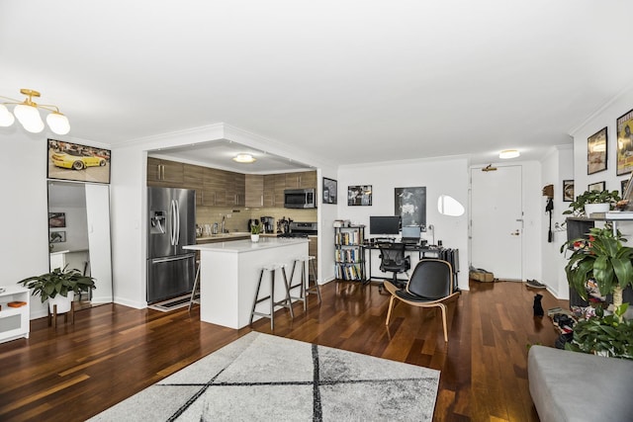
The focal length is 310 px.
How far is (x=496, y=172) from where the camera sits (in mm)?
6441

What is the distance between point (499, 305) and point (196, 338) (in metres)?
4.26

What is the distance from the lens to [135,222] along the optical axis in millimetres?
4562

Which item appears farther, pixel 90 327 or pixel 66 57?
pixel 90 327

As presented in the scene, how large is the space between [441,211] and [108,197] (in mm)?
5726

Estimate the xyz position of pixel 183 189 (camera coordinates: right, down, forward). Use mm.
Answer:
(-2300, -376, 5344)

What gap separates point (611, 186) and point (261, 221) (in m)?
6.53

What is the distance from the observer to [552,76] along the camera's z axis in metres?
2.44

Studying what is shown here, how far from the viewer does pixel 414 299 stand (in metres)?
3.77

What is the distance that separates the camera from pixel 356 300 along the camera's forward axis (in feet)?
16.3

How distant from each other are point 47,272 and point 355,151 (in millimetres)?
4798

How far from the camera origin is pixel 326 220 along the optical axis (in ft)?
20.5

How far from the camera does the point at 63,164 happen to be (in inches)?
169

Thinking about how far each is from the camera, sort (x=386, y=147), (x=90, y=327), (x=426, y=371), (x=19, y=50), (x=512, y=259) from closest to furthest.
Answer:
1. (x=19, y=50)
2. (x=426, y=371)
3. (x=90, y=327)
4. (x=386, y=147)
5. (x=512, y=259)

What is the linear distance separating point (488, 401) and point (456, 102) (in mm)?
2556

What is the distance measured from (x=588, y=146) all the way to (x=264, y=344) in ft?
14.0

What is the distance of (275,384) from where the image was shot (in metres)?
2.51

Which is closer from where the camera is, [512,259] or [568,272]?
[568,272]

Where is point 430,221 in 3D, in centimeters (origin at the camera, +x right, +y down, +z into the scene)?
(221, 21, 598)

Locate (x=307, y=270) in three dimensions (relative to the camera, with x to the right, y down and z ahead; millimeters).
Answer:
(-146, 920, 4789)

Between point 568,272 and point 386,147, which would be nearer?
point 568,272

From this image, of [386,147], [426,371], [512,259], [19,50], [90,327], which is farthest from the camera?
[512,259]

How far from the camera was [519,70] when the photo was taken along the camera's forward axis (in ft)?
7.61
